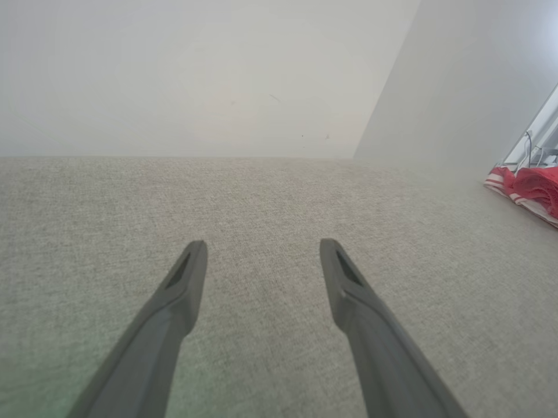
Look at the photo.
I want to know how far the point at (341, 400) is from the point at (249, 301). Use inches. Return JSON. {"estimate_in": 2.2}
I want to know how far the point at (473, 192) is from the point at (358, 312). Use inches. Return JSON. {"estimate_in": 14.7}
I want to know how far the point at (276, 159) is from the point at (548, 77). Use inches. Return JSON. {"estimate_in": 53.2}
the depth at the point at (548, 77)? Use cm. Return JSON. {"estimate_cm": 107.5}
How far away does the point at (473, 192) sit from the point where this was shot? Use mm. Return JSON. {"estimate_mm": 366}
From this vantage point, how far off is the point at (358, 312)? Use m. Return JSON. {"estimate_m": 0.074}
